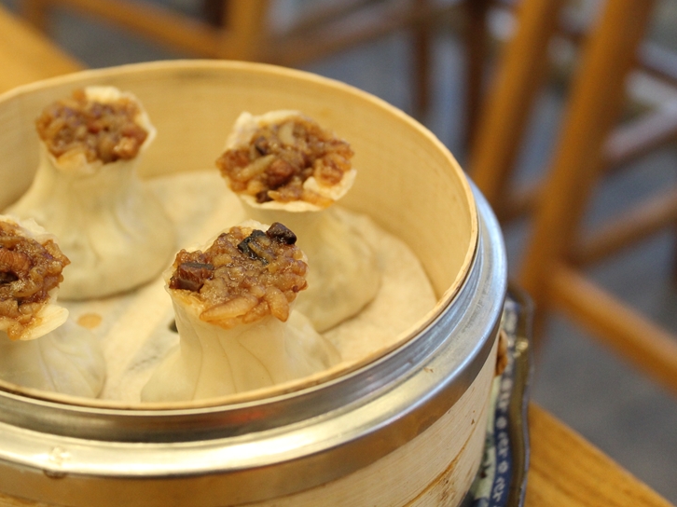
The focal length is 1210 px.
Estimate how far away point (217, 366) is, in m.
0.273
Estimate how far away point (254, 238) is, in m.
0.269
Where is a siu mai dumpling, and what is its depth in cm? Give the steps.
Position in the image: (304, 202)
Edge pixels: (259, 116), (356, 312)
Size in the image = sqrt((356 - 259)^2 + (312 - 116)^2) = 219 px
Actual size ≈ 5.5 cm
Distance from the camera = focal length * actual size / size in the image = 1210 * 5.5 / 219 = 30.4 cm
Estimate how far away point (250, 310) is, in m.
0.257
